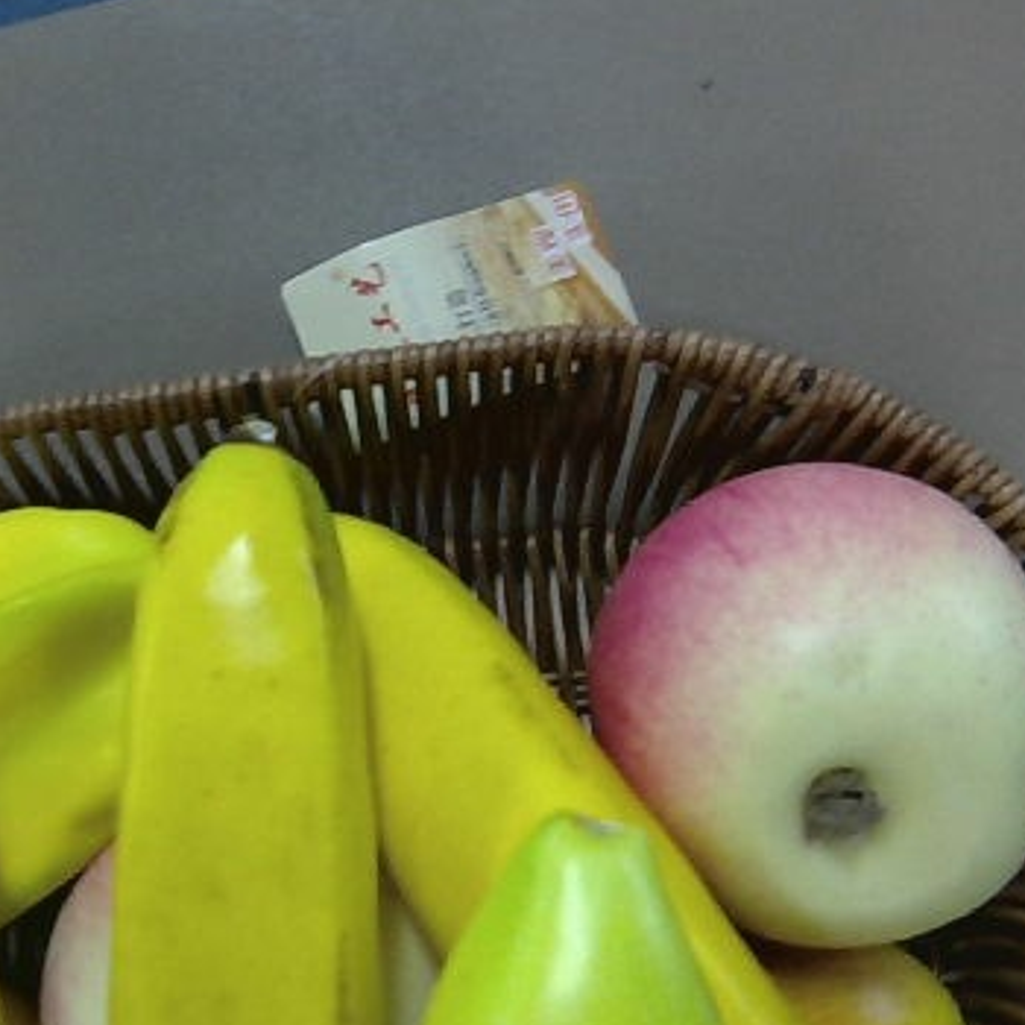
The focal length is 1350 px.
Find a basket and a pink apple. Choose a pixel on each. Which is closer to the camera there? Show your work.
Basket: at (525, 452), depth ≈ 27.7 cm
Pink apple: at (827, 666), depth ≈ 20.9 cm
Depths: 20.9 < 27.7
Closer to the camera: pink apple
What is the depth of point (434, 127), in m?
0.309
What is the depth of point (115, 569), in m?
0.244
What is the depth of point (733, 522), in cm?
22.6
